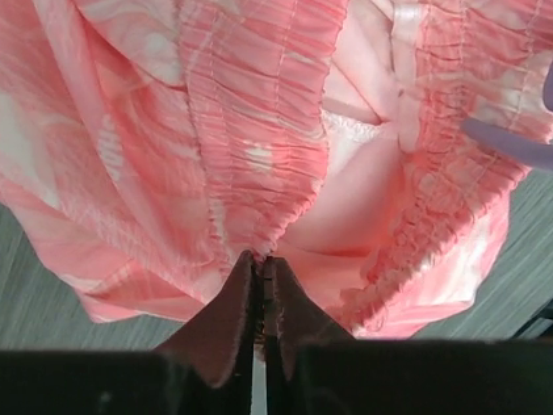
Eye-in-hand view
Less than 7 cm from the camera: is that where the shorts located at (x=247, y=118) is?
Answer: No.
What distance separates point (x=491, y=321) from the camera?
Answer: ~25.6 cm.
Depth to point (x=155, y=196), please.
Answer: ~15.7 cm.
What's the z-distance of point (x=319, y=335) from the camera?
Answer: ~8.7 cm.
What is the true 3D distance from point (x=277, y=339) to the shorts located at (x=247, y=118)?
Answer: ~6.6 cm.
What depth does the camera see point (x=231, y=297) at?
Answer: ~10.8 cm.
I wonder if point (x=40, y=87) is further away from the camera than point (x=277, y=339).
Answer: Yes.
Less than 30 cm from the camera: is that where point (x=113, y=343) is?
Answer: Yes.
